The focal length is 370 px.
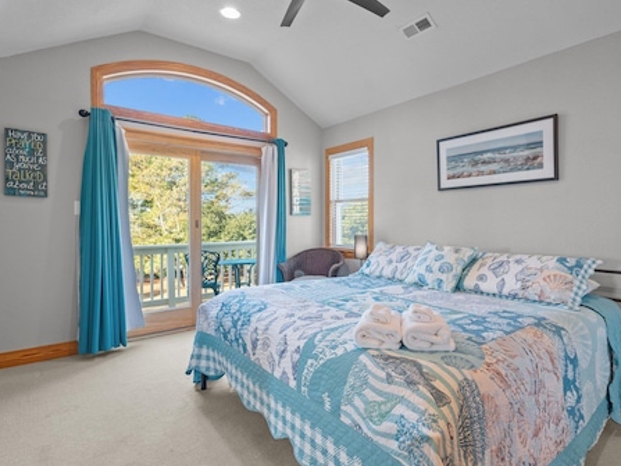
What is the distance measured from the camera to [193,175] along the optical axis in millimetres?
4448

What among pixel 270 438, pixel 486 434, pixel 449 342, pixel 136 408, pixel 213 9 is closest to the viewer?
pixel 486 434

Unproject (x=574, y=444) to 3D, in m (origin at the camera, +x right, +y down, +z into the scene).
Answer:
(1.29, 1.03, 1.72)

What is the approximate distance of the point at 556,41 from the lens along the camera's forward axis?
9.10 ft

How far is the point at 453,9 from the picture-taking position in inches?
113

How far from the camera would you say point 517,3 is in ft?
8.65

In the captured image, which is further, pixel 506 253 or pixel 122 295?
pixel 122 295

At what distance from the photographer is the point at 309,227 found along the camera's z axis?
5275mm

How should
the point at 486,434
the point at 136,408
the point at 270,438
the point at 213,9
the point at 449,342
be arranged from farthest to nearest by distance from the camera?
the point at 213,9, the point at 136,408, the point at 270,438, the point at 449,342, the point at 486,434

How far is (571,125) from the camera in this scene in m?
2.78

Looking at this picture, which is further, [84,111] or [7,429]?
[84,111]

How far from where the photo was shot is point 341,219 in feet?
16.9

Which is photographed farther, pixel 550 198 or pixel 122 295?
pixel 122 295

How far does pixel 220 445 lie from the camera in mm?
2159

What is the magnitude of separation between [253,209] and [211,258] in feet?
2.70

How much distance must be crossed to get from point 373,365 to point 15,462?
2006 millimetres

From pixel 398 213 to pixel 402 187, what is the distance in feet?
1.01

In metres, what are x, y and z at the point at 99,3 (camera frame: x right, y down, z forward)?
(-1.69, -1.85, 3.12)

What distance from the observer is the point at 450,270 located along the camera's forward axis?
9.70 ft

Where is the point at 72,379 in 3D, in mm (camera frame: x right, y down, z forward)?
(-1899, 1176, 3153)

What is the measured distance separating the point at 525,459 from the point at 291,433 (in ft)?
3.33

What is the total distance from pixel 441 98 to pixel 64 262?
13.2 feet

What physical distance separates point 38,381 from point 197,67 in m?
3.41
